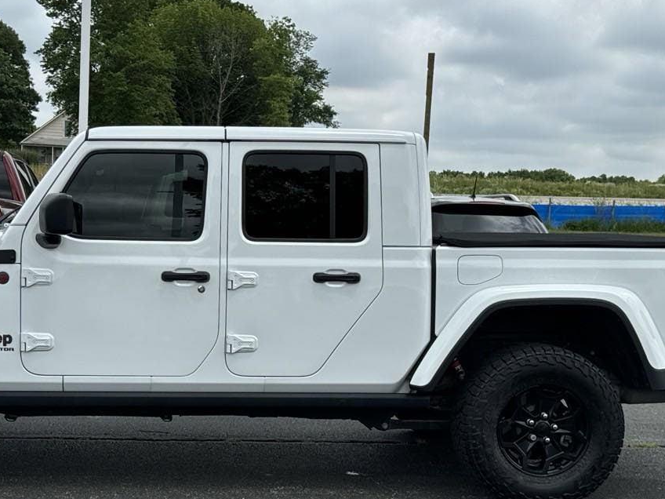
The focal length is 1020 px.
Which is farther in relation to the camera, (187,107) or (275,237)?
(187,107)

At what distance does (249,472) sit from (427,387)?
4.18ft

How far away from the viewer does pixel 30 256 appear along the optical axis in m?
4.76

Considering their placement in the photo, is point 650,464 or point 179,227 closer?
point 179,227

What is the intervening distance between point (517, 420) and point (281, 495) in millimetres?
1241

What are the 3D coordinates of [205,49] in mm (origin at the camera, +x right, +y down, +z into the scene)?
(-9103, -14197, 72902)

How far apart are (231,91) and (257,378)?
232 feet

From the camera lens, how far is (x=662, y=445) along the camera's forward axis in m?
6.80

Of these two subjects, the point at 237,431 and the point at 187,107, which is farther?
the point at 187,107

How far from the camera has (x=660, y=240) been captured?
5.35 m

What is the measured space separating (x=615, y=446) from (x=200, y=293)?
2.13m

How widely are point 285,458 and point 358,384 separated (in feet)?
4.03

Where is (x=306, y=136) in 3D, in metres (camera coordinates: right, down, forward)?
(-0.13, -0.55, 5.05)

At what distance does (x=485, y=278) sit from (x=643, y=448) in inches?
92.9

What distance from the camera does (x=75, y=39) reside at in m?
53.6

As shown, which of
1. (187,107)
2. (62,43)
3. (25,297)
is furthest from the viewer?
(187,107)

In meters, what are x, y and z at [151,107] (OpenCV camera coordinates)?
(-9.96, -7.80, 56.02)

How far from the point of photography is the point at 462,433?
16.4 ft

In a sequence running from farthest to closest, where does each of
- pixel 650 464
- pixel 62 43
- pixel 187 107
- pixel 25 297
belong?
pixel 187 107, pixel 62 43, pixel 650 464, pixel 25 297

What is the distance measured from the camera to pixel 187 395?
4.86 meters

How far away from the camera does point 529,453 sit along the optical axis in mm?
5111

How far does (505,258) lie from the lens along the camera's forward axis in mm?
5038

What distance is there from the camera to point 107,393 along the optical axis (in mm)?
4809
